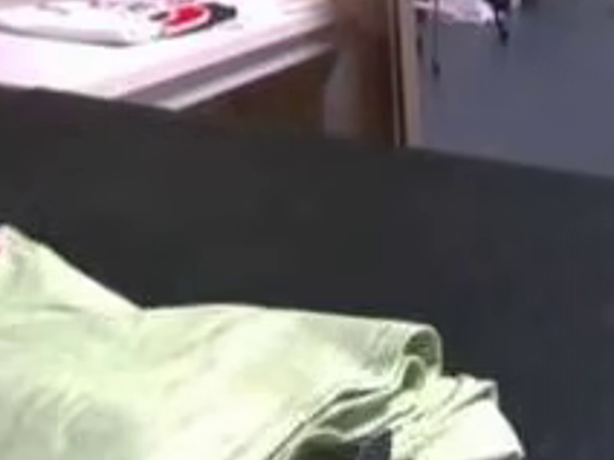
Tell me which of the spot at (459,21) and the spot at (569,65) sits nearer to the lens. Use a full sentence.

Looking at the spot at (459,21) and the spot at (569,65), what sits nearer the lens is the spot at (569,65).

In terms of distance from the camera, does the spot at (447,67) exceed the spot at (366,7)? Return a boolean.

true

I need to know if the spot at (204,400) is closer than 0.6 metres to the camera. Return a boolean.

true

Distance from the spot at (204,400) to the spot at (459,21), in m? Use a full sentence.

As the crow flies, the spot at (459,21) to the spot at (204,400) is 4.64 metres.

